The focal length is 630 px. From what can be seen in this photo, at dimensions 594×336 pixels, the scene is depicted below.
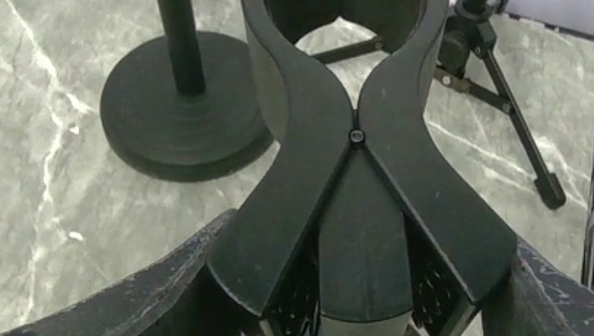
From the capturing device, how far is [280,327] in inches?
4.62

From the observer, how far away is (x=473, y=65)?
1.411 ft

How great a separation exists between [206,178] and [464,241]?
0.935ft

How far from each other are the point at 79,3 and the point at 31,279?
204mm

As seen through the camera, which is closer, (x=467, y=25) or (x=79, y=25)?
(x=467, y=25)

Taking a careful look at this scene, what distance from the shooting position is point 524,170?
385 millimetres

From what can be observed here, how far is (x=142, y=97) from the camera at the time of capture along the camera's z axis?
39.7cm

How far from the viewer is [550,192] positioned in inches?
14.38

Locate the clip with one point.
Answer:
(342,79)

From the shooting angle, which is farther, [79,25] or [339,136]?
[79,25]

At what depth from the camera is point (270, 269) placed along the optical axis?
112mm

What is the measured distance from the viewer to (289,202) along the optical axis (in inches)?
4.63

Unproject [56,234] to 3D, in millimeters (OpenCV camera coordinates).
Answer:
(-129, 36, 367)

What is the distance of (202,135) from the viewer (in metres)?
0.383

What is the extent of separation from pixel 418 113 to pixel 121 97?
0.305 m

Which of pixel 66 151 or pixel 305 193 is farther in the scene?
pixel 66 151

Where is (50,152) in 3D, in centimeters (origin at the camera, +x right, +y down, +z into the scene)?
(-14.2, -0.9, 39.6)
